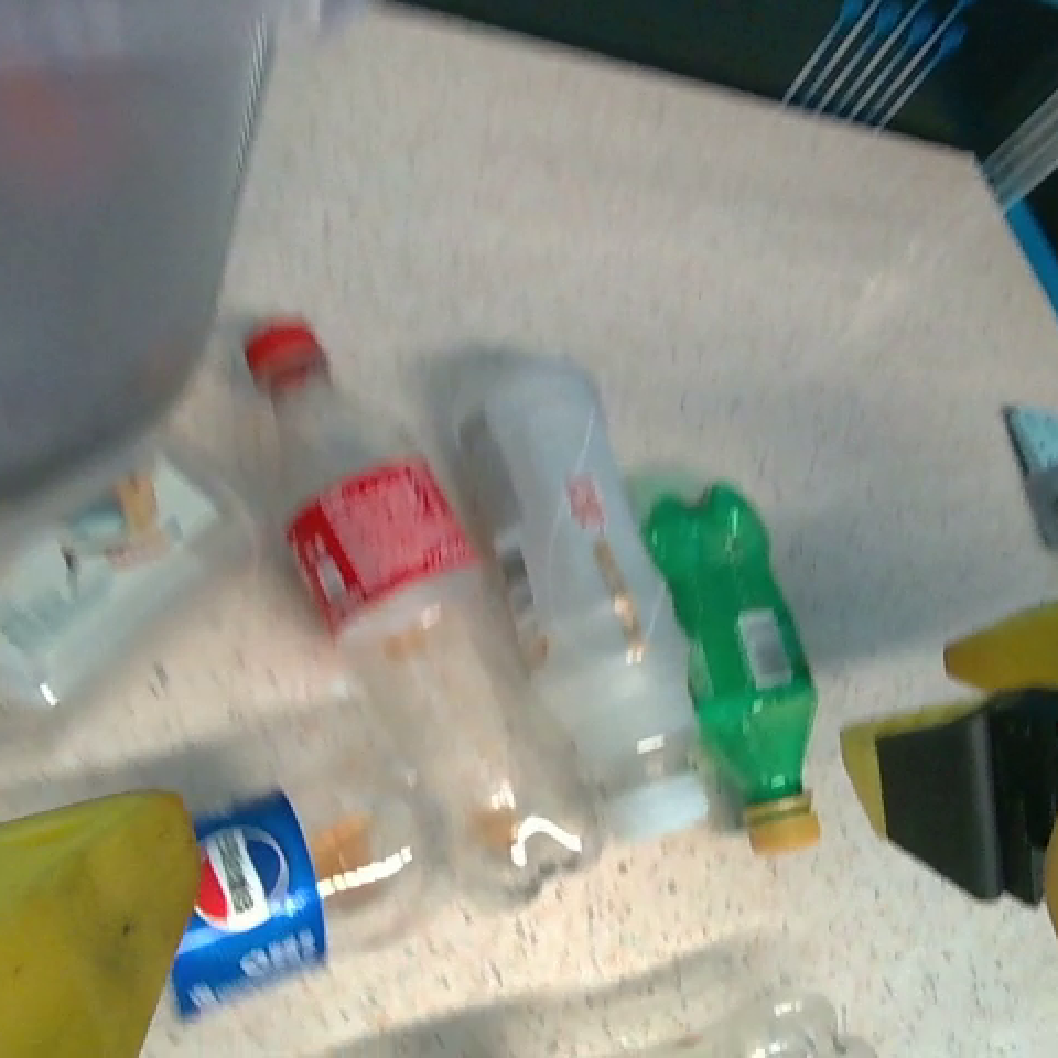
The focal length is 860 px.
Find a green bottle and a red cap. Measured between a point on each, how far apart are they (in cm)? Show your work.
Green bottle: at (750, 677), depth ≈ 35.6 cm
Red cap: at (285, 347), depth ≈ 34.4 cm
Gap across the image ≈ 23.2 cm
Depth gap = 35.6 - 34.4 = 1.2 cm
Distance = √(gap across the image² + depth gap²) = √(23.2² + 1.2²) = 23.2 cm
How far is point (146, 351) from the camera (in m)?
0.282
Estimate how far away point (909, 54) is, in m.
0.681
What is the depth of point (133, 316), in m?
0.254
